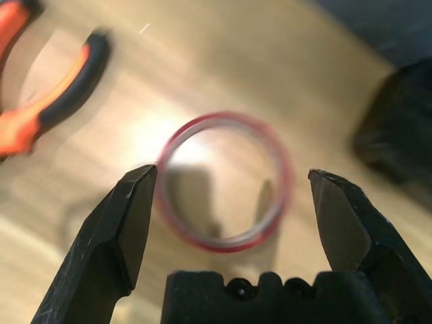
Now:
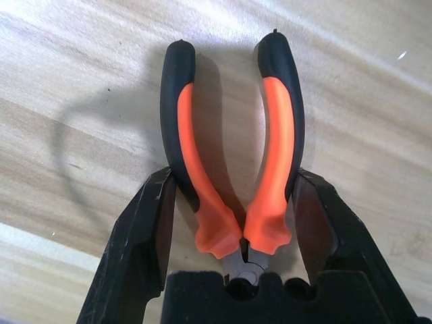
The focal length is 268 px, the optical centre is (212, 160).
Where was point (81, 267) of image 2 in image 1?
out of view
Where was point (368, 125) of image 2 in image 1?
[116, 71]
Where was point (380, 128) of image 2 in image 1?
[125, 74]
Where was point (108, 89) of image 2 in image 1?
out of view
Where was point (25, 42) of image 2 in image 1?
out of view
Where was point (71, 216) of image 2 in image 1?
out of view
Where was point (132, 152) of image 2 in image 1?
out of view
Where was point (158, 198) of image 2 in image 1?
on the gripper
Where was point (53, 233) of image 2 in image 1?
out of view
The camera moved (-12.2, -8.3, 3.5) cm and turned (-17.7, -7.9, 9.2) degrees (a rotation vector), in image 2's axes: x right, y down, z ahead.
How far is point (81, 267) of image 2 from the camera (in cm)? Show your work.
In image 1: out of view, so can't triangulate
Estimated depth: about 13.2 cm
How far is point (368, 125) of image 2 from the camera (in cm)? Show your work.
In image 1: (116, 71)
Lens distortion: small
Without the rotation = (116, 71) rotated by (17.7, 7.9, -9.2) degrees = (123, -11)
Parallax in x = 123 - 368 = -245 px
Pixels from centre = 123 - 212 = -89 px
Depth = (focal length * move right - pixels from centre * move ahead) / parallax = (268 * (-12.2) - (-89) * 3.5) / (-245) = (-3269.6 - (-311.5)) / (-245) = -2958.1 / (-245) = 12.1 cm
